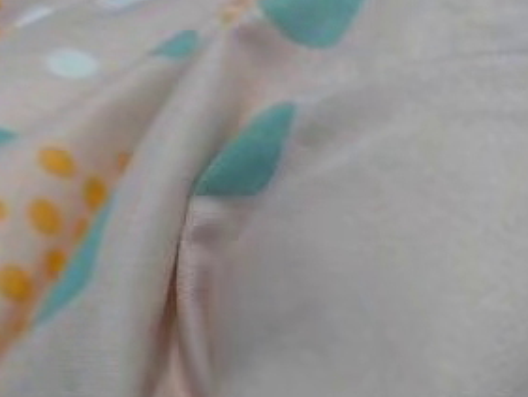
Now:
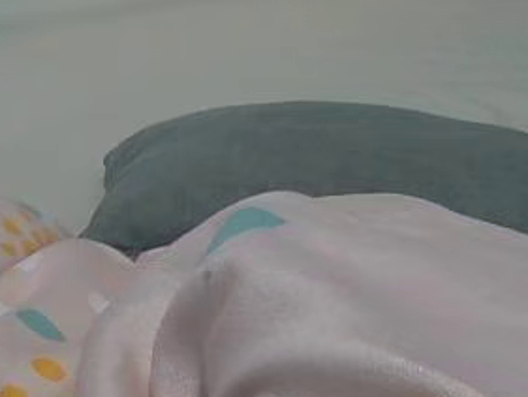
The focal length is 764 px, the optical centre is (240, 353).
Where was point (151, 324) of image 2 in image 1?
moved
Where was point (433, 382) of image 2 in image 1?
moved
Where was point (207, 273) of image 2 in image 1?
moved
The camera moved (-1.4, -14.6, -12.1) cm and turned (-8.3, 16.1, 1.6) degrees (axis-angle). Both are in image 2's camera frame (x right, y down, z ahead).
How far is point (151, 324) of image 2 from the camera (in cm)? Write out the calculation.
Match in image 1: it moved, so can't triangulate
Estimated depth ≈ 11.8 cm
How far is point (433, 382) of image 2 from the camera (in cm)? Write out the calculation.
Match in image 1: it moved, so can't triangulate
Estimated depth ≈ 7.6 cm
